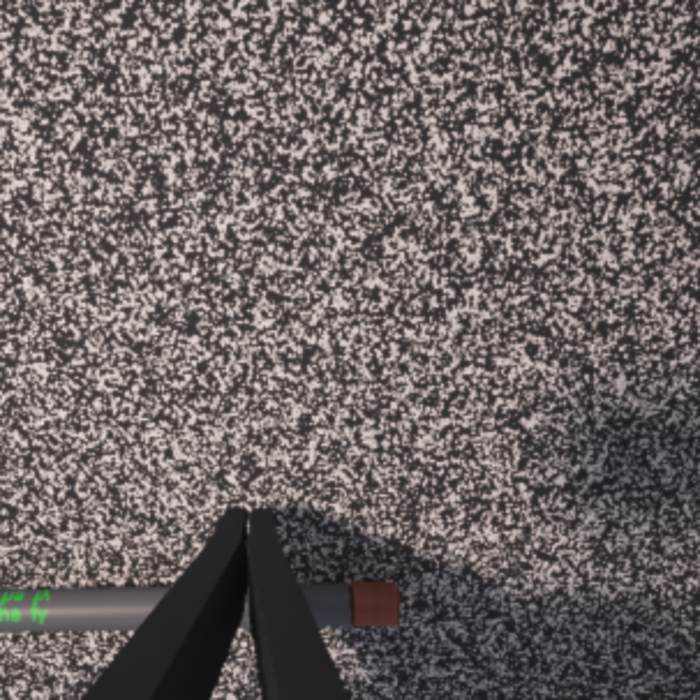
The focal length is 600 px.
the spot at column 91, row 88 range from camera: 133 millimetres
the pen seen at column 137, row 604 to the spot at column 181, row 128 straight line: 112 millimetres
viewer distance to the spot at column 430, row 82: 141 millimetres
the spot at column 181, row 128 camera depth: 136 millimetres
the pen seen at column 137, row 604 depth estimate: 136 millimetres
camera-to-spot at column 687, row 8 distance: 146 millimetres
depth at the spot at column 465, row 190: 145 millimetres
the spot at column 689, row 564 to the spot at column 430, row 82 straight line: 135 millimetres
